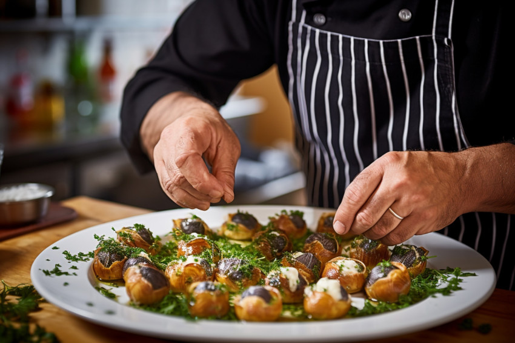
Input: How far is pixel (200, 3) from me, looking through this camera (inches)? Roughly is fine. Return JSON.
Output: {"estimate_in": 73}
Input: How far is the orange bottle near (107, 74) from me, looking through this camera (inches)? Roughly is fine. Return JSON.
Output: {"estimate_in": 129}
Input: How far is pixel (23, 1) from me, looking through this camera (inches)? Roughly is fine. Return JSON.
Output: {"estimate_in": 108}
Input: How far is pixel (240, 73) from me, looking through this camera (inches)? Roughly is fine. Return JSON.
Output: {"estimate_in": 74}
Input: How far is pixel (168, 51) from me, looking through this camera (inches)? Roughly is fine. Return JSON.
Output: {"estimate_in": 74}
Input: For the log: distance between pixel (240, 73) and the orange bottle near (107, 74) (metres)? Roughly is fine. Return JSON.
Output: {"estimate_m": 1.50}
